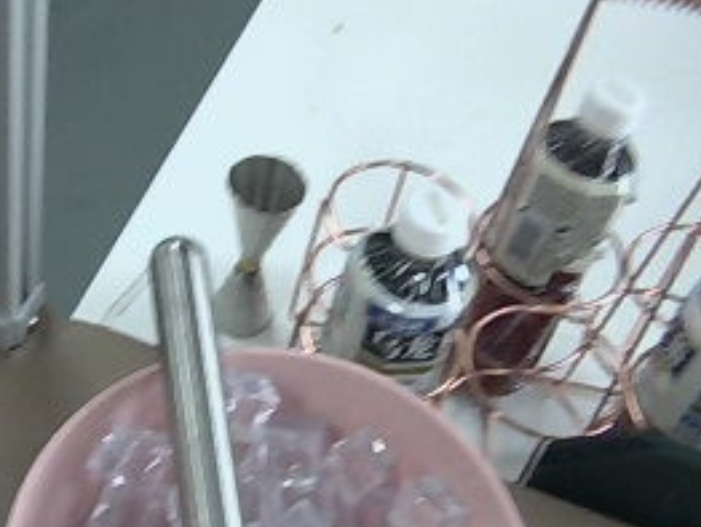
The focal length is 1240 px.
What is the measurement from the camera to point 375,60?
965 mm

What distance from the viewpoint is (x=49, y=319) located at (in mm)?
607

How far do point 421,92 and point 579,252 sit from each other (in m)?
0.311

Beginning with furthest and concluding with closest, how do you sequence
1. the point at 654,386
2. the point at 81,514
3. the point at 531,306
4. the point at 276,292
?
the point at 276,292 → the point at 531,306 → the point at 654,386 → the point at 81,514

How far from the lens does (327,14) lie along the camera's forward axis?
39.04 inches

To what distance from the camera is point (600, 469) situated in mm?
604

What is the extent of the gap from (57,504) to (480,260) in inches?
11.99

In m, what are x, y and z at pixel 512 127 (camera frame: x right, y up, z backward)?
(0.119, 0.101, -0.944)

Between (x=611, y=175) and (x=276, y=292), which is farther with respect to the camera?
(x=276, y=292)

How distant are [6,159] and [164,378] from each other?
0.110m

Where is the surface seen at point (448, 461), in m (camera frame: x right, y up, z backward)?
(0.039, -0.079, -0.500)

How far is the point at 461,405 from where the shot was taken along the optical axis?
27.87 inches

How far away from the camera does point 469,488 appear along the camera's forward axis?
49.5 cm

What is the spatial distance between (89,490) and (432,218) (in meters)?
0.193

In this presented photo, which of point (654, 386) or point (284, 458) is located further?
point (654, 386)

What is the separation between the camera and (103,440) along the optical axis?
48.5cm

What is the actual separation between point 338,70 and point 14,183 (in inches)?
18.71

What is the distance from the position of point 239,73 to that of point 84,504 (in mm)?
491

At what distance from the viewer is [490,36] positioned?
39.98 inches

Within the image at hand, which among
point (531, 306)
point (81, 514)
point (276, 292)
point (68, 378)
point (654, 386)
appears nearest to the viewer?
point (81, 514)

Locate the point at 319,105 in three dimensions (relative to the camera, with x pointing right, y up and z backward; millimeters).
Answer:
(-23, 115, -913)

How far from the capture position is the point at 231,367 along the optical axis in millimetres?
501

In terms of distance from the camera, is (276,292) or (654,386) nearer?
(654,386)
